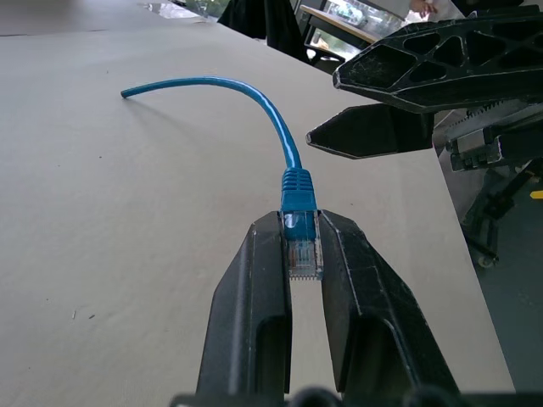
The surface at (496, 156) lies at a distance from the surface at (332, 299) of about 94 mm.
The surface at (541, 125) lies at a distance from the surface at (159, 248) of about 159 mm.
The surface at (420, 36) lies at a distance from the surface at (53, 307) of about 149 mm.
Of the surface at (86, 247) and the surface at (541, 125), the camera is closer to the surface at (541, 125).
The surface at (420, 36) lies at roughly 97 mm from the camera.
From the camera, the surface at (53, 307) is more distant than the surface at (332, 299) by 42 mm.
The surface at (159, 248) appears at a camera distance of 155 mm.
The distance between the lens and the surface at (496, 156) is 123 mm.
